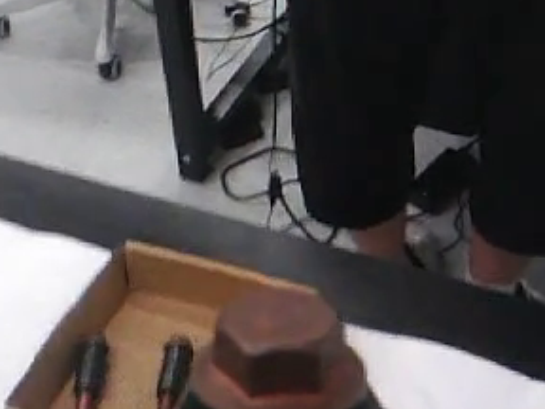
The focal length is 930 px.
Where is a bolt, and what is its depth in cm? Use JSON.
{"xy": [279, 339], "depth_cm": 9.9}
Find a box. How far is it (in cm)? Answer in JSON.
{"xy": [152, 296], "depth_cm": 68.4}
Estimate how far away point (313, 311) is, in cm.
10.3
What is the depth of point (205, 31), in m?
2.264
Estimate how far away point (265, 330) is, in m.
0.100
